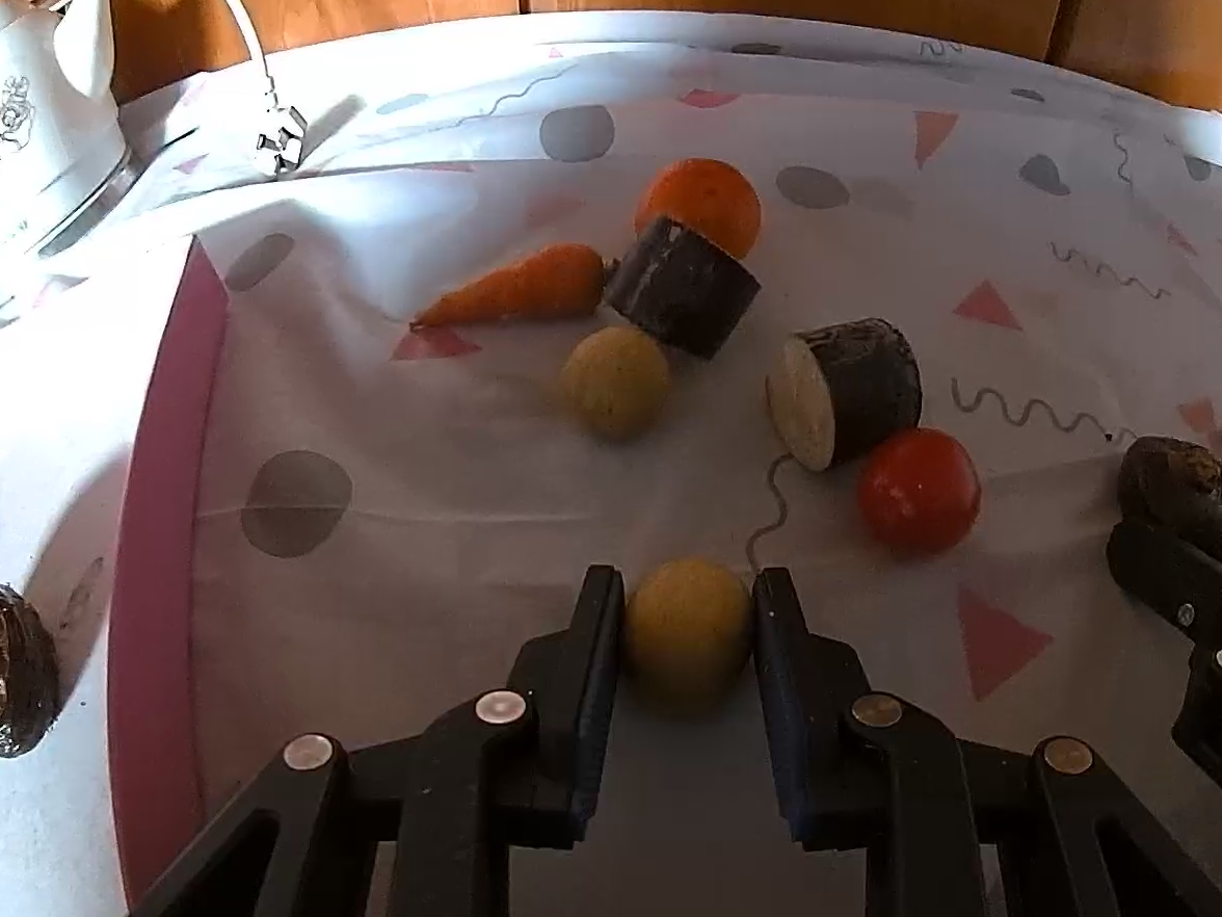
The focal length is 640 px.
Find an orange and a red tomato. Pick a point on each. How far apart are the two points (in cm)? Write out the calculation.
Orange: pixel (702, 204), depth ≈ 18.3 cm
Red tomato: pixel (921, 492), depth ≈ 12.7 cm
Gap across the image ≈ 9.0 cm
Depth gap = 18.3 - 12.7 = 5.6 cm
Straight-line distance = √(gap across the image² + depth gap²) = √(9.0² + 5.6²) = 10.6 cm
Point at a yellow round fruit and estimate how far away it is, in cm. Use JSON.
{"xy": [687, 635], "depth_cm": 10.4}
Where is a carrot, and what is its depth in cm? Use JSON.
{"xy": [519, 299], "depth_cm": 17.7}
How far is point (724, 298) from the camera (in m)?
0.159
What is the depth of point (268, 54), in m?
0.315
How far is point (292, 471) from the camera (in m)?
0.139
